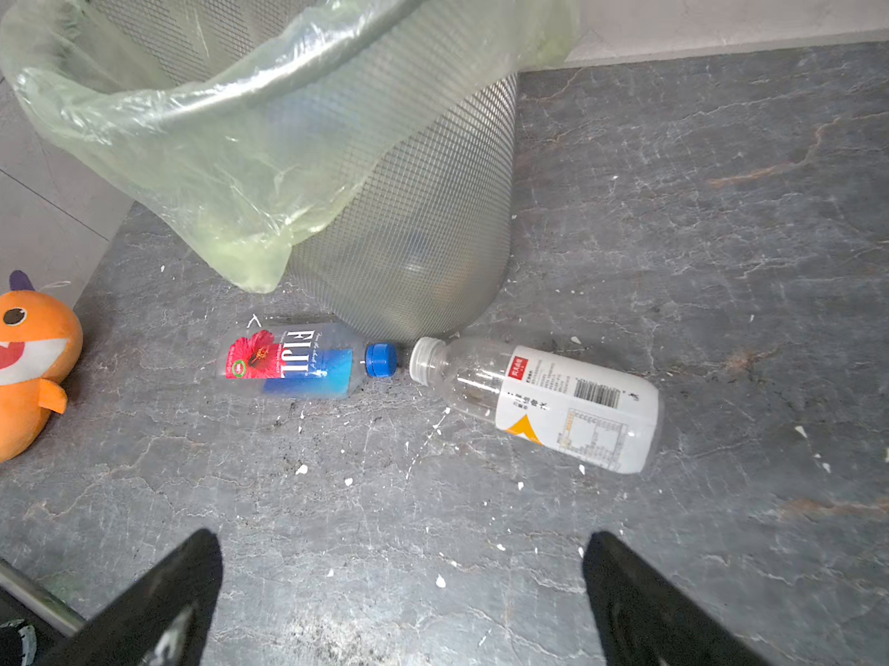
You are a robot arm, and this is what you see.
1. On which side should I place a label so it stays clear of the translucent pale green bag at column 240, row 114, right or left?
Right.
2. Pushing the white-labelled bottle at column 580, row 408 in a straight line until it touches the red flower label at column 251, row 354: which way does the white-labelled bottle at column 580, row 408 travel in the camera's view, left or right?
Left.
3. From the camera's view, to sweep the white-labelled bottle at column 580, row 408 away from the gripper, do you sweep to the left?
No.
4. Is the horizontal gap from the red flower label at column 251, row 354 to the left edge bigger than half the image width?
No.
